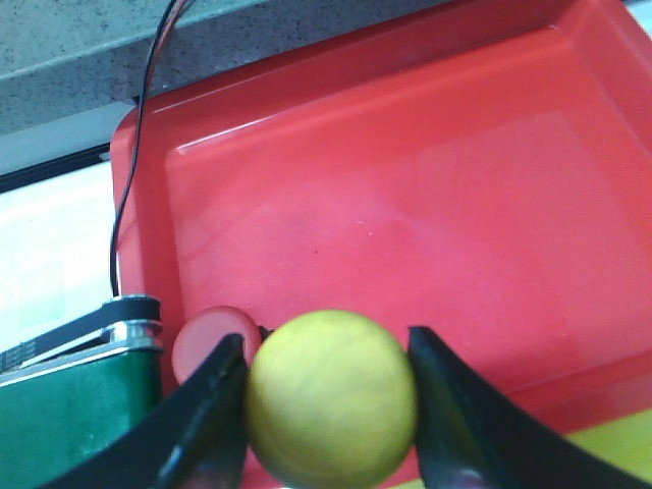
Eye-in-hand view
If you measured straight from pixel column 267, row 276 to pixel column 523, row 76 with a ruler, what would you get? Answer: Approximately 21.1 centimeters.
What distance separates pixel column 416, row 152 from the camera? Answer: I'd estimate 32.1 centimeters.
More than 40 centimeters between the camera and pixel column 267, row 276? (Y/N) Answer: N
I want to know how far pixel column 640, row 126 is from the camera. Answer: I'd say 29.6 centimeters.
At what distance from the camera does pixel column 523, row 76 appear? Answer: About 33.2 centimeters.
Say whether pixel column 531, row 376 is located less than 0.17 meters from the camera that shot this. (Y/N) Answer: N
